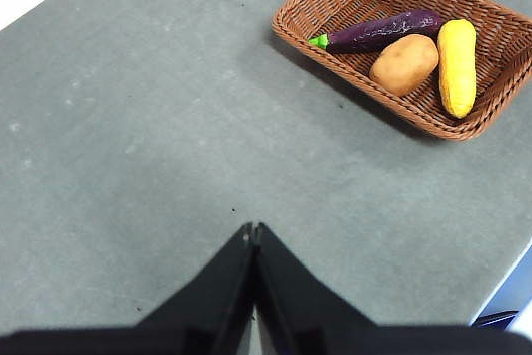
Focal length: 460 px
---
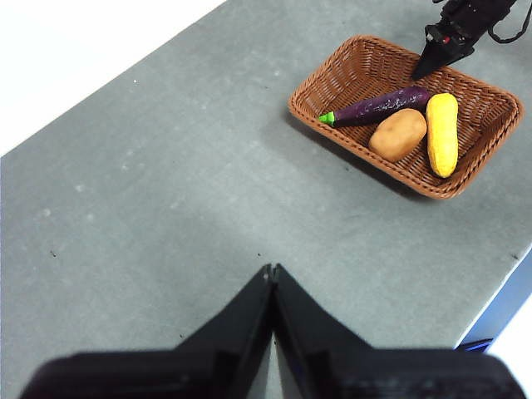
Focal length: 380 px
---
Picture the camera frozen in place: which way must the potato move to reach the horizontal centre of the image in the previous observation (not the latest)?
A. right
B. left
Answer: B. left
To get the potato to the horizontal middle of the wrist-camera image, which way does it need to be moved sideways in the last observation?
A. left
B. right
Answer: A. left
